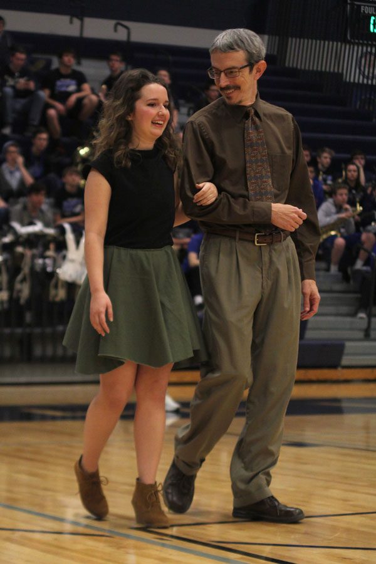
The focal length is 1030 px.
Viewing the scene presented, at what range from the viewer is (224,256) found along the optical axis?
344 centimetres

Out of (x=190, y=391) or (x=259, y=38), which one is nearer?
(x=259, y=38)

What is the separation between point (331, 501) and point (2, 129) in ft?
25.4

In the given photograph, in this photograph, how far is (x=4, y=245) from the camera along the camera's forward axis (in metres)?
8.50

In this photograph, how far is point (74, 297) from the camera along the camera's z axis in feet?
28.7

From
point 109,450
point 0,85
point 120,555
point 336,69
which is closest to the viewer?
point 120,555

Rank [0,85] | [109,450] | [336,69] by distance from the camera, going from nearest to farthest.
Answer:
[109,450] < [0,85] < [336,69]

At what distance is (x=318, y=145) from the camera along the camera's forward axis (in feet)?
42.6

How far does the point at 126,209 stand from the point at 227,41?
2.14 feet

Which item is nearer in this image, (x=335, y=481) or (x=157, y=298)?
(x=157, y=298)

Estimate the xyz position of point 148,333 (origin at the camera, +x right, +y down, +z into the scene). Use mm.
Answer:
(-125, 162, 3273)

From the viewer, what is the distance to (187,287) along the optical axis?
3.43 m

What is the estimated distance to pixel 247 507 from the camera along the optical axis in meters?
3.47

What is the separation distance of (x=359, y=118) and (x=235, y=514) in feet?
36.2

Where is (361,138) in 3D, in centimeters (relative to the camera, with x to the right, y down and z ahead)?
(222, -183, 1317)

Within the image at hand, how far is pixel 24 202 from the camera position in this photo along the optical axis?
921 cm

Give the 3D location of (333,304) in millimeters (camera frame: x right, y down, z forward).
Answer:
(1478, 233, 10484)

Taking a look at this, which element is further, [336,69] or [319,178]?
[336,69]

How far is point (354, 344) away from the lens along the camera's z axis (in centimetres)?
980

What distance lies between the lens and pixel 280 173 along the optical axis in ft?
11.6

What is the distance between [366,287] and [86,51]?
5.07m

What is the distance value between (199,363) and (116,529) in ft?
1.97

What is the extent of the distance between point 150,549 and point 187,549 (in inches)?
4.1
